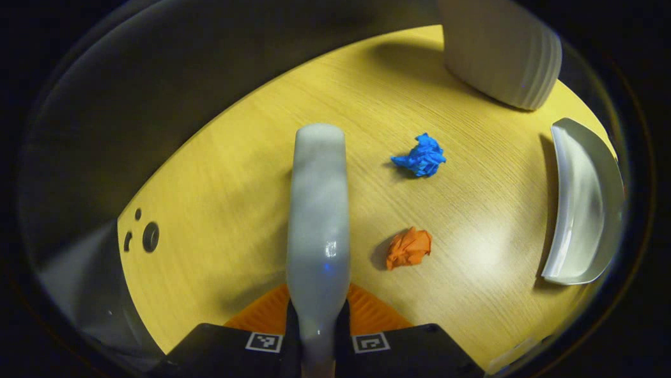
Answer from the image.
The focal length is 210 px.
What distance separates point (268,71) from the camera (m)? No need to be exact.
Approximately 0.27m
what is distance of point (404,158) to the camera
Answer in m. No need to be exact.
Approximately 0.16m
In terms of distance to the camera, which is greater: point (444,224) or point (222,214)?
Point (222,214)
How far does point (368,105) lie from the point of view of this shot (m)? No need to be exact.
Approximately 0.22m
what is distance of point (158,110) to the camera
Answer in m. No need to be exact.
Approximately 0.18m
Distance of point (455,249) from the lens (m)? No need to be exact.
Approximately 0.14m
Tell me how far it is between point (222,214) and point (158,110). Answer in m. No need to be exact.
Approximately 0.20m
